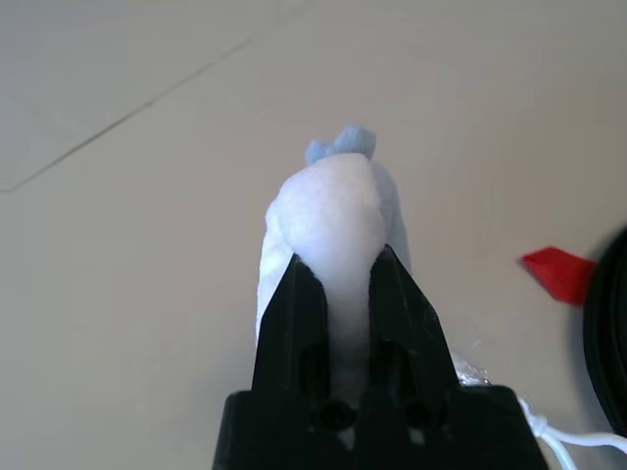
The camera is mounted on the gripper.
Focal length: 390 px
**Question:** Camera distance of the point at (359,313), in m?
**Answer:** around 0.103 m

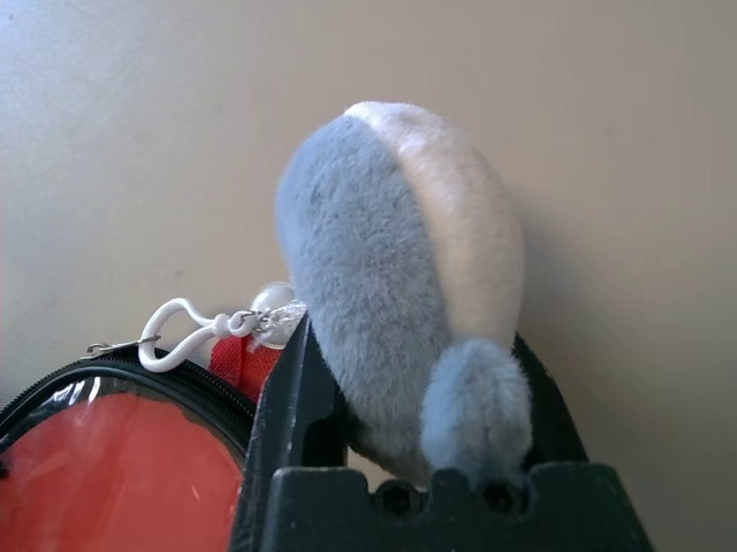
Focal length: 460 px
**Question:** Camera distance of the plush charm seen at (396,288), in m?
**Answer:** around 0.086 m

